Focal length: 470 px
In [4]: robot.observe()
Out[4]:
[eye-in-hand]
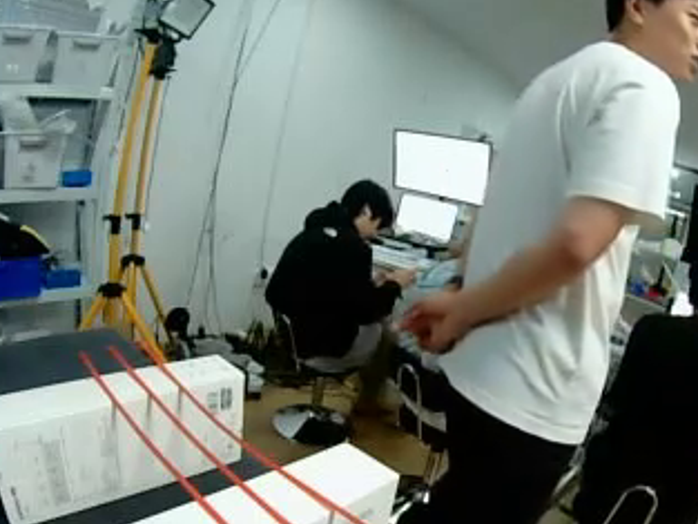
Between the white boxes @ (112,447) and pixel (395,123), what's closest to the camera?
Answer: the white boxes @ (112,447)
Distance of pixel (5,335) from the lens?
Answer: 1.81 m
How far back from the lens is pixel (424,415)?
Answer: 1.38 m
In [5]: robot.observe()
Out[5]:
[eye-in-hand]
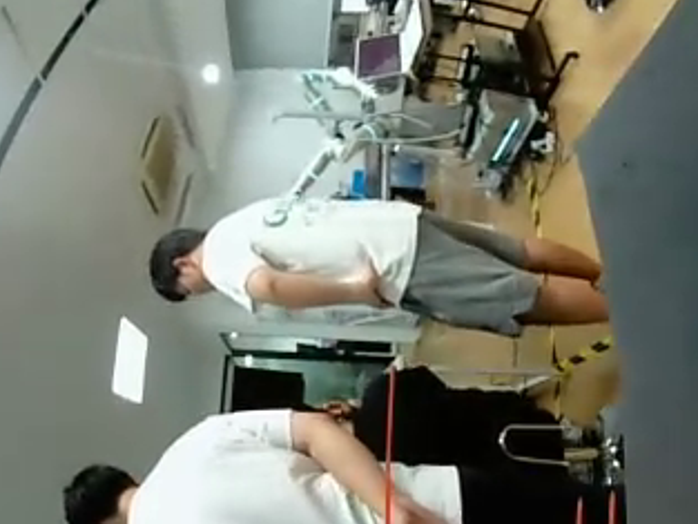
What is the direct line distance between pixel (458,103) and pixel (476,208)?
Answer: 0.93 m
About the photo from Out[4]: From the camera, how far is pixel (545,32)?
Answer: 3.20 m
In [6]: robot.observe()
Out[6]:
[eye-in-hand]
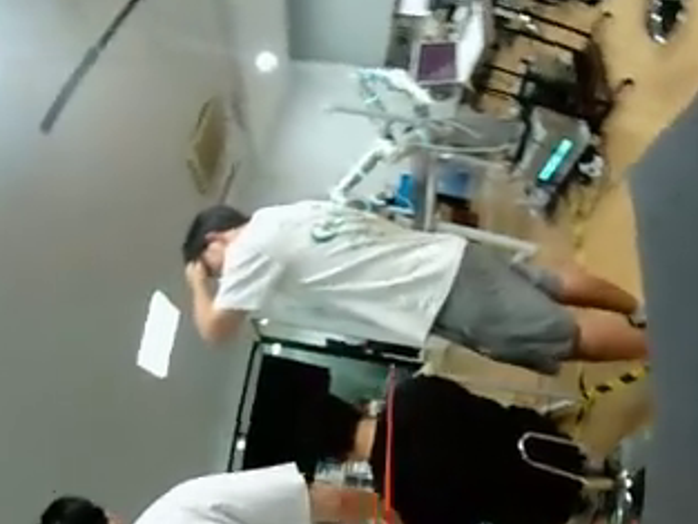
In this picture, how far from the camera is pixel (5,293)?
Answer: 1.73 m
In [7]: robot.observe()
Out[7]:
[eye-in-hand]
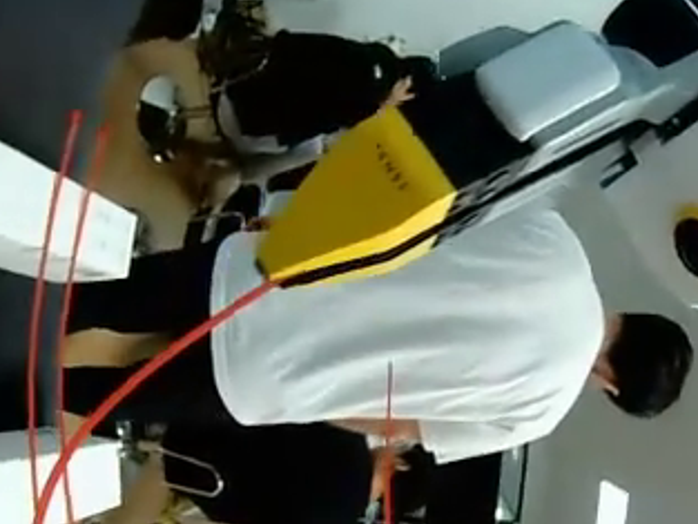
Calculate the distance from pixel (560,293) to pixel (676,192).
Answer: 0.67 m
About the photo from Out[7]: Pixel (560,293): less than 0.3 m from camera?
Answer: no
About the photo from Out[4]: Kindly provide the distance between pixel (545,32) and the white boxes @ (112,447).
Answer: 3.89 m
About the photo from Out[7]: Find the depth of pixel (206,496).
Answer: 1.22 m
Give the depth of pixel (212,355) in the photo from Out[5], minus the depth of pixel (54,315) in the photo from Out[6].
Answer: 3.17 m
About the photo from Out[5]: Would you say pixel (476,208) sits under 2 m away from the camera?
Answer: no
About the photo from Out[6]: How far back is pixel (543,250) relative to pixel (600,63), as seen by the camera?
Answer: 0.56 m
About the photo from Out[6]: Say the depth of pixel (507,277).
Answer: 1.26 m
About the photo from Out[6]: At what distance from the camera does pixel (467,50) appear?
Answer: 2.03 m
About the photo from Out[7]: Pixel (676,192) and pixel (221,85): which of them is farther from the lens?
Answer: pixel (221,85)
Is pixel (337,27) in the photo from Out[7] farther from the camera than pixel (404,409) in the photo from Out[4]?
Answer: yes
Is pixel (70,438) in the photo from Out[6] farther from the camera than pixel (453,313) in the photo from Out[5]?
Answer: yes
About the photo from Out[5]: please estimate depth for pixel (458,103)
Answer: 2.63 m
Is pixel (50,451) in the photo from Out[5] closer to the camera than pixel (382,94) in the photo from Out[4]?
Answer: yes
